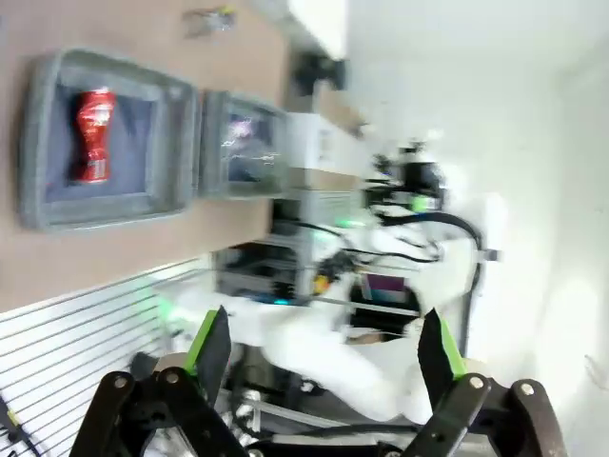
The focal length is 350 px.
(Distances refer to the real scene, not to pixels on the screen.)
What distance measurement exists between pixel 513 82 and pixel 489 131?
0.59m

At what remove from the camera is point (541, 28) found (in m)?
1.91

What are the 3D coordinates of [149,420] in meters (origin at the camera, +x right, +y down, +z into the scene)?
(-0.050, 0.058, 0.089)

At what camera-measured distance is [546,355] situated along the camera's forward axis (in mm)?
2306

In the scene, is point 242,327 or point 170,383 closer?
point 170,383

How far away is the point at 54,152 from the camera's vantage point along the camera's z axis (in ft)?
1.18

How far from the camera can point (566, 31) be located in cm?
179.2

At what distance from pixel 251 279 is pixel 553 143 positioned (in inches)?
117.35

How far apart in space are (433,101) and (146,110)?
3.17 meters

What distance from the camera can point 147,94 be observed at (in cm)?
49.2

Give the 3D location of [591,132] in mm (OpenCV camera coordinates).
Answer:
(2216, -789, 1975)

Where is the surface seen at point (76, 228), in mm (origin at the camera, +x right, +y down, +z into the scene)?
(-279, -7, 351)

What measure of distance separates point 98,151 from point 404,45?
3.29 m

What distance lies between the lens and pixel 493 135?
113.92 inches

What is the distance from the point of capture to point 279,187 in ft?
2.90

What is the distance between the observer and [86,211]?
0.43 meters

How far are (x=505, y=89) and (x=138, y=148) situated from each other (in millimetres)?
3392

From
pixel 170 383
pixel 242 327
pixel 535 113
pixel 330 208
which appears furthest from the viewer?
pixel 535 113

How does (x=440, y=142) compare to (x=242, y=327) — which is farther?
(x=440, y=142)

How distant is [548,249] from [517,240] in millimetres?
352

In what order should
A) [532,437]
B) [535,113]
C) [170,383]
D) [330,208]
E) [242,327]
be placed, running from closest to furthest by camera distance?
[532,437] → [170,383] → [242,327] → [330,208] → [535,113]

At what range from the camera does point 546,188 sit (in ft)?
8.97
